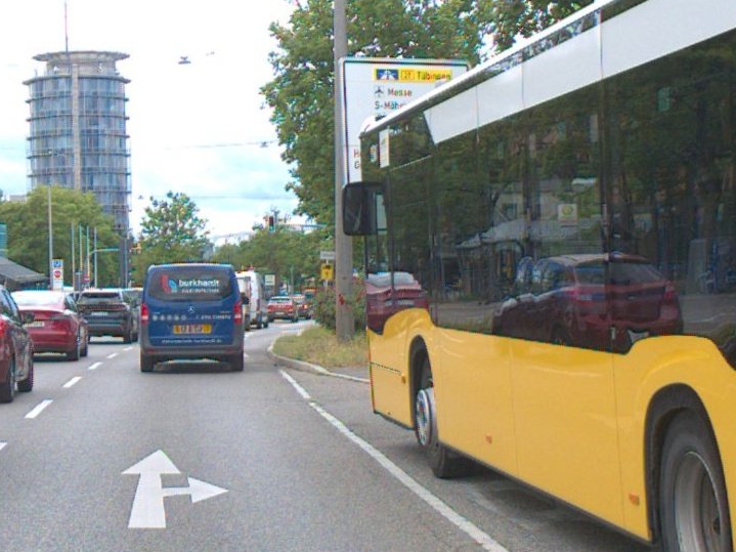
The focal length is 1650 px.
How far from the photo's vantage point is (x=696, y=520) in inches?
301

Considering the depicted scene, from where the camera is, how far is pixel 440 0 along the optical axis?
35174 mm

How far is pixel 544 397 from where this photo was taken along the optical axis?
9.84 m

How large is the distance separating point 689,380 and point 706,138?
4.47 meters

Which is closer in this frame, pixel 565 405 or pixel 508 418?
pixel 565 405

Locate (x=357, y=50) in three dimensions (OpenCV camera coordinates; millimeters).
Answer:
(-222, -4548, 35201)

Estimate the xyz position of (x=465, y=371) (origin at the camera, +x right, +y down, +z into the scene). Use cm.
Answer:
(68, 64, 1186)

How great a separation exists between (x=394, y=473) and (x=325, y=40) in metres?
22.9

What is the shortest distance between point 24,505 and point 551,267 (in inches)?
170

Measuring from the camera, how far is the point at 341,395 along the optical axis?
22855 mm

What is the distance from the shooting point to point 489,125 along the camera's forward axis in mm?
10730

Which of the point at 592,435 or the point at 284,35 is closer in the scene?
the point at 592,435

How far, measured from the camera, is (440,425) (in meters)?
13.0

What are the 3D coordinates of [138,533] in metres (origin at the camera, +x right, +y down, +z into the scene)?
(-1.43, 1.53, 10.25)

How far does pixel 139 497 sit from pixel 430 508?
7.06ft

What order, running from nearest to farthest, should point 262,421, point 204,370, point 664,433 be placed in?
point 664,433, point 262,421, point 204,370

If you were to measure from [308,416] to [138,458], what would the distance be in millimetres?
5071

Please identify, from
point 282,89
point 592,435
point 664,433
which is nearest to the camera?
point 664,433

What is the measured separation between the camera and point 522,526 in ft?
34.4

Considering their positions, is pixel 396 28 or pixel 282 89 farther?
pixel 282 89

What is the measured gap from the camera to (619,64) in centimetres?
817

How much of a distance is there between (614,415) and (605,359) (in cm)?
27

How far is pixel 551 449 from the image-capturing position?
383 inches
